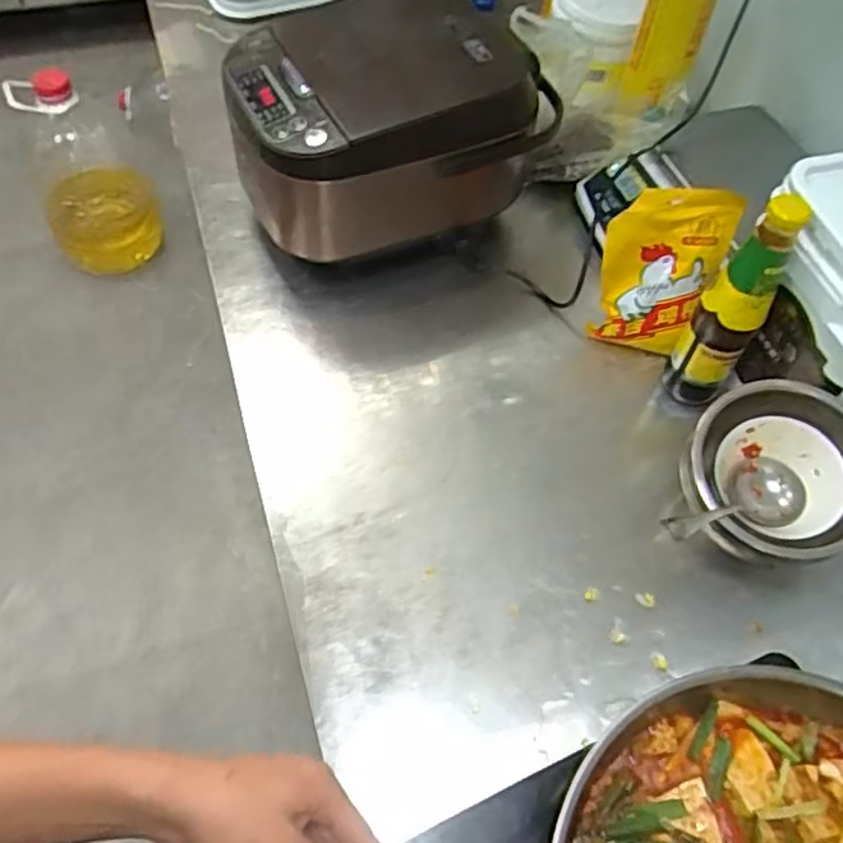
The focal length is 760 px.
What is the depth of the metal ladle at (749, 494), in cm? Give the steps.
Edge pixels: (661, 521), (806, 502)
Physical size: about 13.5 cm
Size in the image = sqrt((806 - 661)^2 + (521 - 502)^2) = 146 px
Depth = focal length * physical size / size in the image = 760 * 13.5 / 146 = 70.3 cm
